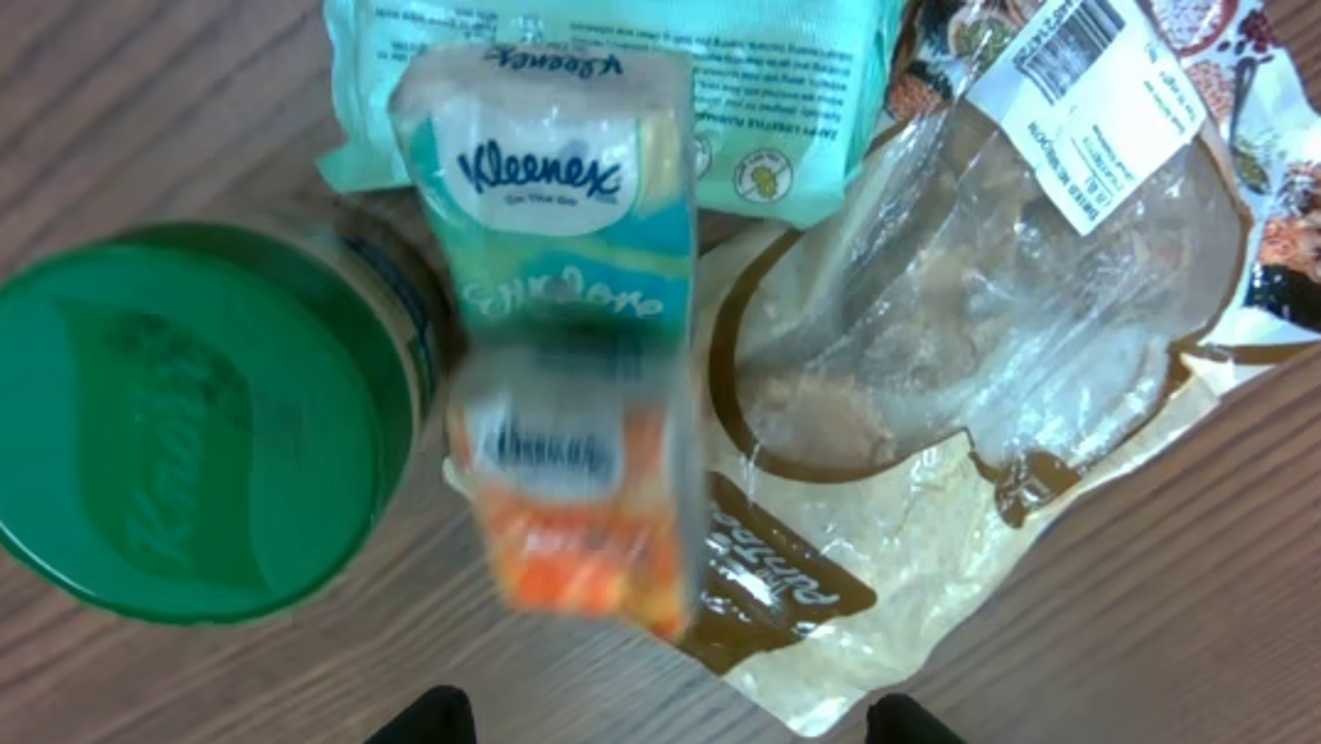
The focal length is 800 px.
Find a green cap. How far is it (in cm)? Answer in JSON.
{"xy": [180, 408], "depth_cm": 12.3}
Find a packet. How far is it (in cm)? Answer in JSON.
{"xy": [791, 60], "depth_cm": 16.2}
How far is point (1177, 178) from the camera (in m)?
0.19
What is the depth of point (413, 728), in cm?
8.0
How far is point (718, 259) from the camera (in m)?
0.20
